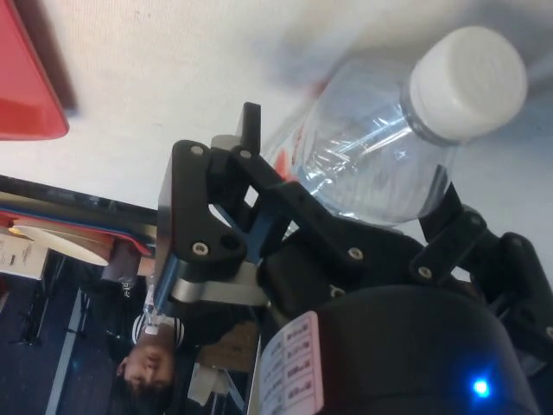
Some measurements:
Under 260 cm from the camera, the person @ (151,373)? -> yes
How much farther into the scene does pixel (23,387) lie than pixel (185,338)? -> 214.5 cm
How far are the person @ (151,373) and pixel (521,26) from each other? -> 173.1 cm
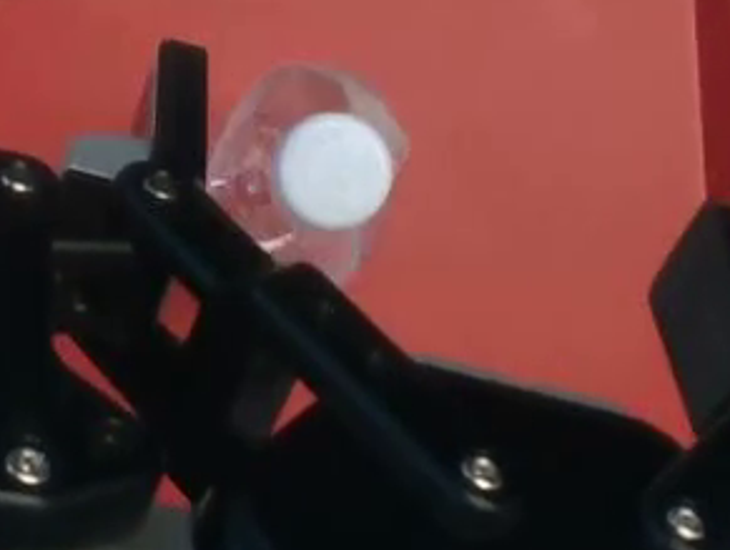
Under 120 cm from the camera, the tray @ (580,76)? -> yes
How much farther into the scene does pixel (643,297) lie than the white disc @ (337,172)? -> 24.3 cm
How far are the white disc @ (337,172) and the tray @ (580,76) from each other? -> 26.3 cm
